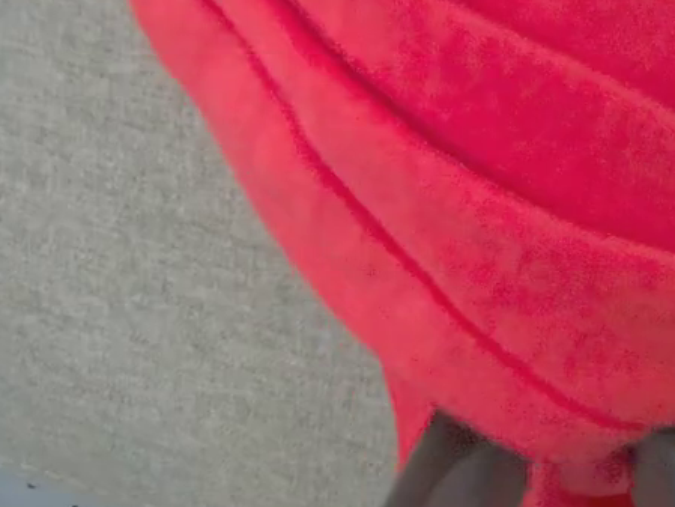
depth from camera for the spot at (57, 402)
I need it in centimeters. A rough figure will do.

Around 17 cm.

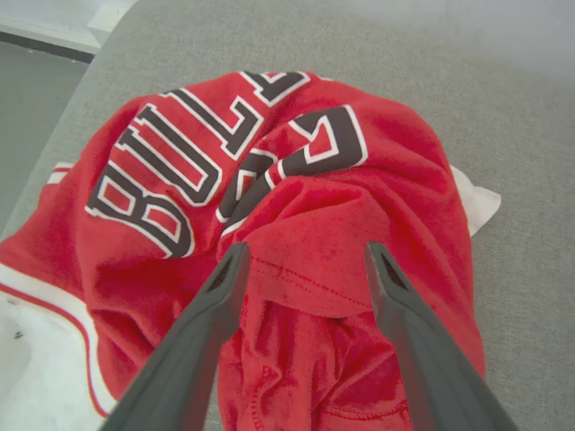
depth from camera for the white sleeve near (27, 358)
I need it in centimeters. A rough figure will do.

Around 17 cm.

